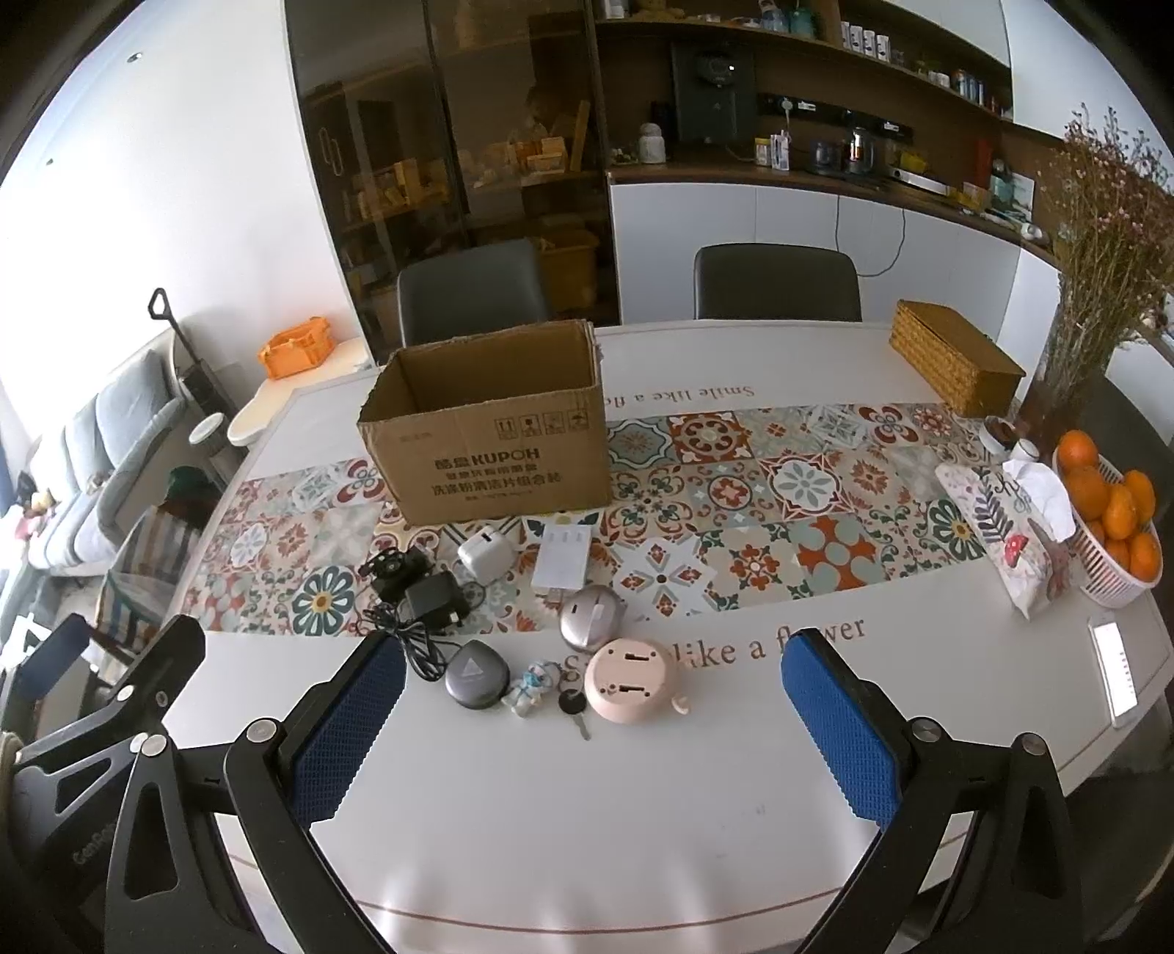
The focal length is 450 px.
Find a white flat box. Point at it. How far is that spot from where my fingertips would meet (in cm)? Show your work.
Where the fingertips would meet: at (597, 629), depth: about 12.9 cm
White flat box: at (562, 562), depth: about 42.2 cm
Forward = object depth - fingertip depth = 42.2 - 12.9 = 29.3 cm
Right of the fingertips: about -3.1 cm
Down from the fingertips: about 1.7 cm
Total distance = sqrt(forward^2 + right^2 + down^2) = sqrt(29.3^2 + (-3.1)^2 + 1.7^2) = 29.5 cm
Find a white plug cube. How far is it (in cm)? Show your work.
Pixel: (483, 558)
Edges: (466, 573), (507, 539)
Apparent span = sqrt((507 - 466)^2 + (573 - 539)^2) = 53 px
True span: about 4.9 cm
Distance from the camera = focal length * true span / apparent span = 450 * 4.9 / 53 = 41.6 cm
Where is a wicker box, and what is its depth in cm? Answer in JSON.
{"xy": [954, 357], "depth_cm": 52.2}
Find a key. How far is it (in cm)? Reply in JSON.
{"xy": [574, 709], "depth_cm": 33.6}
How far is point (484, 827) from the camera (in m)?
0.274
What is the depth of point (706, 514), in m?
0.465
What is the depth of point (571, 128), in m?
0.953
